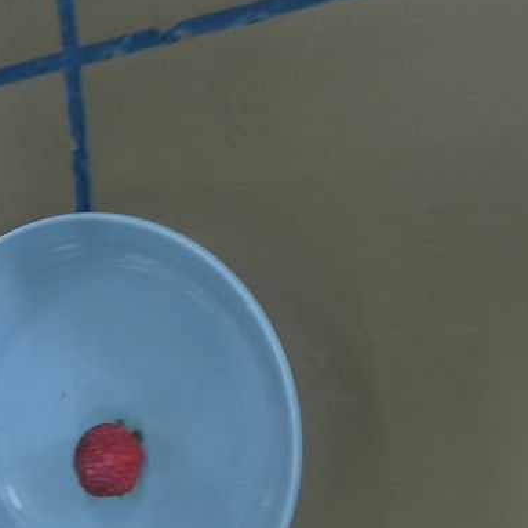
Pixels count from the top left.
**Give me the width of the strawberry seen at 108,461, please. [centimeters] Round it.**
About 3 centimeters, judging by the image.

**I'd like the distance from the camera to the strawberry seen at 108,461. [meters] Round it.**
Maybe 0.28 meters.

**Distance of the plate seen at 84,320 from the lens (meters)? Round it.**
About 0.31 meters.

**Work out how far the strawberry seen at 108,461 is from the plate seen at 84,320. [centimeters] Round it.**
Best guess: 7 centimeters.

